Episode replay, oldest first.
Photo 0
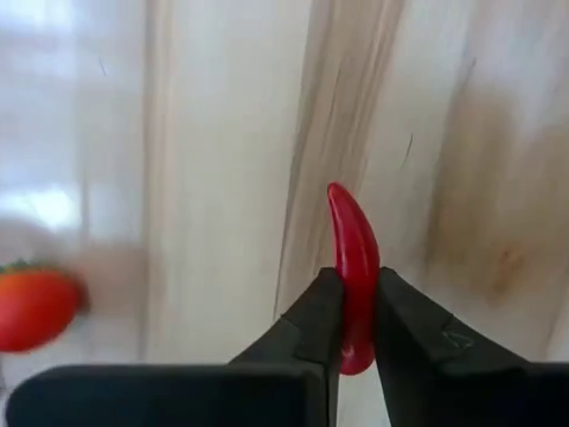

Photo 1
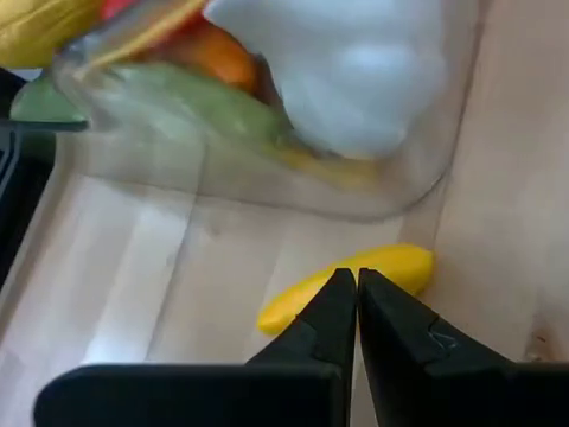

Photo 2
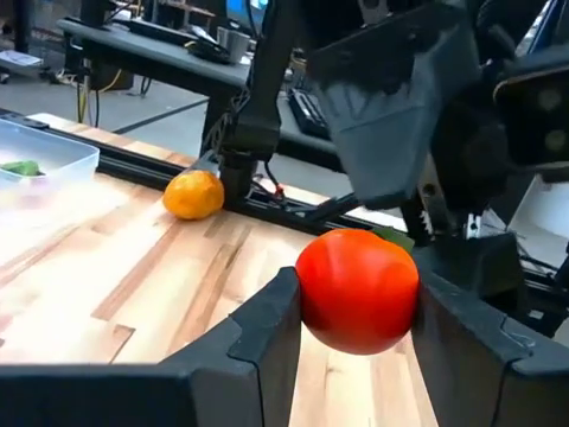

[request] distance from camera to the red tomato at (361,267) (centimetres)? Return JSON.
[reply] {"estimate_cm": 9.0}
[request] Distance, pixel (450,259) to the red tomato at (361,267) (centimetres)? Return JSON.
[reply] {"estimate_cm": 8.6}
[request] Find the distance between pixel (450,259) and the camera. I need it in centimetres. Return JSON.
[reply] {"estimate_cm": 15.8}
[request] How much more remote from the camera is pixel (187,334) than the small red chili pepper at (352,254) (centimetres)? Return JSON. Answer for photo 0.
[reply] {"estimate_cm": 5.2}
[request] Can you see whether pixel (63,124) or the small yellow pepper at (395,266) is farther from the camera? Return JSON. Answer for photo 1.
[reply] {"estimate": "pixel (63,124)"}
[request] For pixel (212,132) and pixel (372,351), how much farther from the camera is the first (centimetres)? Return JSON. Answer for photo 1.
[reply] {"estimate_cm": 5.9}
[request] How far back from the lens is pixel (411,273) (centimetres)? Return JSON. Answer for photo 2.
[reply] {"estimate_cm": 9.3}
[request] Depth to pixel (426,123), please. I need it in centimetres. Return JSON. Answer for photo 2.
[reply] {"estimate_cm": 10.6}
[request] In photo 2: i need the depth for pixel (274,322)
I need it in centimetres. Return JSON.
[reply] {"estimate_cm": 7.3}
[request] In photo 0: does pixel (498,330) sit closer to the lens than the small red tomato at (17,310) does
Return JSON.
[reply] {"estimate": true}
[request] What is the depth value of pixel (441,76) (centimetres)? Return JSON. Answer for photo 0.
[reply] {"estimate_cm": 10.2}
